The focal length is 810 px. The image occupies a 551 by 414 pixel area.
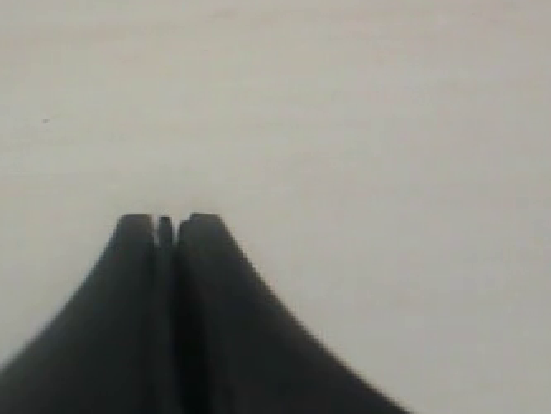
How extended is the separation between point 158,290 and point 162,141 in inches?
13.69

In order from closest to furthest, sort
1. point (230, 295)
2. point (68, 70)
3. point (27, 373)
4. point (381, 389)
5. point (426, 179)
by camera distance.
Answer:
point (27, 373) → point (230, 295) → point (381, 389) → point (426, 179) → point (68, 70)

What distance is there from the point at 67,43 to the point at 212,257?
44.5 centimetres

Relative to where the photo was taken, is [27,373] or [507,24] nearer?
[27,373]

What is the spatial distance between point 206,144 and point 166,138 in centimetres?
2.3

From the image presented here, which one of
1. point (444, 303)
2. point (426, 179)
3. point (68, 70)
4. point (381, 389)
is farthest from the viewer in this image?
point (68, 70)

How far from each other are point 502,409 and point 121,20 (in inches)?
13.65

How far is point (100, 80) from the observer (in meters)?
0.483

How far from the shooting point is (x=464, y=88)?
47.8 cm

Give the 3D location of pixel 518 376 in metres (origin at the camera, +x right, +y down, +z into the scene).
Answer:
(0.089, 0.061, 0.329)

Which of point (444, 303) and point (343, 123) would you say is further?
point (343, 123)

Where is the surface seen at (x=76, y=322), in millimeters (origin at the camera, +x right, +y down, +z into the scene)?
(-20, 12, 85)

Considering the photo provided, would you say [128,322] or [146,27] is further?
[146,27]

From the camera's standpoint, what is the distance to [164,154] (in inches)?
16.88

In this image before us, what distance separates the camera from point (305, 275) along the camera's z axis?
14.42 inches

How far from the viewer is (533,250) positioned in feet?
1.245

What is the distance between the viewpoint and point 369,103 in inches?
18.35

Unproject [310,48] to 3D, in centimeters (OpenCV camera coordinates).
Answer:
(2.2, -9.9, 51.1)

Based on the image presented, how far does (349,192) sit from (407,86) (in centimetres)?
10.3

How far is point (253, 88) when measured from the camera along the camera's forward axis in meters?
0.477

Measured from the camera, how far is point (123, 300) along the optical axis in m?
0.090

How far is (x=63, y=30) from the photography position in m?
0.527
